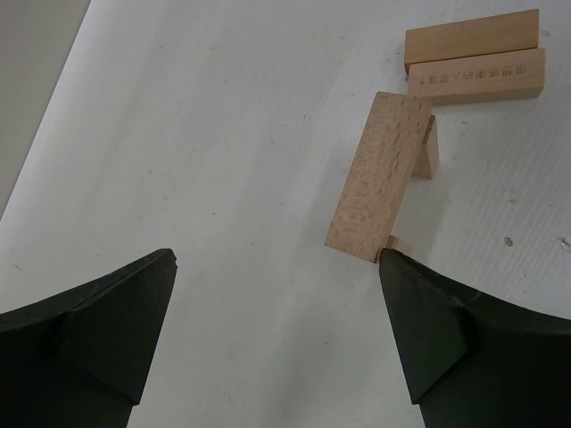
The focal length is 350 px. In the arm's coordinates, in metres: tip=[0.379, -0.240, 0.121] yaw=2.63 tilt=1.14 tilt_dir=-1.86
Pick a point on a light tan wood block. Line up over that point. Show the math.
Light tan wood block: at (397, 122)
Going straight down, the gripper lands at: (345, 268)
Error right in the image ~ 0.052 m
Error up in the image ~ 0.058 m
Image right, in the arm's axes = (cos(yaw), sin(yaw)) = (cos(2.63), sin(2.63)) = (-0.872, 0.490)
Image up, in the arm's axes = (-sin(yaw), cos(yaw)) = (-0.490, -0.872)
Move = error right * image right + error up * image up = 0.052 * (-0.872, 0.490) + 0.058 * (-0.490, -0.872) = (-0.074, -0.025) m
Target = tip + move = (0.379, -0.240) + (-0.074, -0.025) = (0.305, -0.265) m
Distance to move = sqrt((-0.074)**2 + (-0.025)**2) = 0.078 m
Already lined up (within 0.02 m)? 0.078 >= 0.02, so no
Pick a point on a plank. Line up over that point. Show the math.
Plank: at (512, 75)
Going straight down, the gripper lands at: (345, 268)
Error right in the image ~ 0.111 m
Error up in the image ~ 0.108 m
Image right, in the arm's axes = (cos(yaw), sin(yaw)) = (cos(2.63), sin(2.63)) = (-0.872, 0.490)
Image up, in the arm's axes = (-sin(yaw), cos(yaw)) = (-0.490, -0.872)
Move = error right * image right + error up * image up = 0.111 * (-0.872, 0.490) + 0.108 * (-0.490, -0.872) = (-0.150, -0.040) m
Target = tip + move = (0.379, -0.240) + (-0.150, -0.040) = (0.229, -0.280) m
Distance to move = sqrt((-0.150)**2 + (-0.040)**2) = 0.155 m
Already lined up (within 0.02 m)? 0.155 >= 0.02, so no
